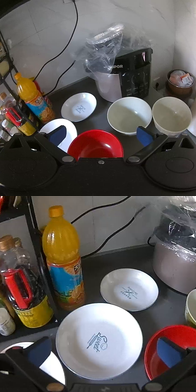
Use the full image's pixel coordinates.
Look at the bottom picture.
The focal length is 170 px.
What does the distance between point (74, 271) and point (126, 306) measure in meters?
0.187

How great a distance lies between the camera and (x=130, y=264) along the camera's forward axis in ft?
2.016

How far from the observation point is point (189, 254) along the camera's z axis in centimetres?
38.5

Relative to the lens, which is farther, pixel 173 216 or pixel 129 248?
pixel 129 248

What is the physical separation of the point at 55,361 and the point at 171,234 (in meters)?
0.419

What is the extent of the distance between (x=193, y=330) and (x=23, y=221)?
1.725ft

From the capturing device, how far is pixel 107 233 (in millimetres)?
549

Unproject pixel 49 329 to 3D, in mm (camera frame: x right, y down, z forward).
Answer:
(-135, 99, 446)

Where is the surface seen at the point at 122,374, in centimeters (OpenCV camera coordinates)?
(4.9, 16.9, 32.2)

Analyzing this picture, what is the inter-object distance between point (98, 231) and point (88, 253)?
9.0 cm

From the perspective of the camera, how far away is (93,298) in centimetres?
51.3

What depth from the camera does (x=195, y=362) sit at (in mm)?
71

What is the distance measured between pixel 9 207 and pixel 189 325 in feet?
1.568

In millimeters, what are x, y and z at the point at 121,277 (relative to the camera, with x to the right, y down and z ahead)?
(76, -54, 549)

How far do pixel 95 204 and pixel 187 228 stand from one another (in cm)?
27.4

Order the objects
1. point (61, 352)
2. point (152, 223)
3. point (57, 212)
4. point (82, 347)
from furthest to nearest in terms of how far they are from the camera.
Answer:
1. point (152, 223)
2. point (82, 347)
3. point (61, 352)
4. point (57, 212)

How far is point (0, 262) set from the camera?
0.970 feet

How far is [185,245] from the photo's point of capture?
36.6cm

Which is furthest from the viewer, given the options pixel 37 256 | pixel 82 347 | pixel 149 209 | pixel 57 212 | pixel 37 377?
pixel 149 209

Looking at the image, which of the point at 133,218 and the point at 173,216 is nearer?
the point at 173,216

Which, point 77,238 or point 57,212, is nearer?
point 57,212

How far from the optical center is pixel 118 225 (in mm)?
538

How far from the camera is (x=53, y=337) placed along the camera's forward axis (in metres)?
0.427
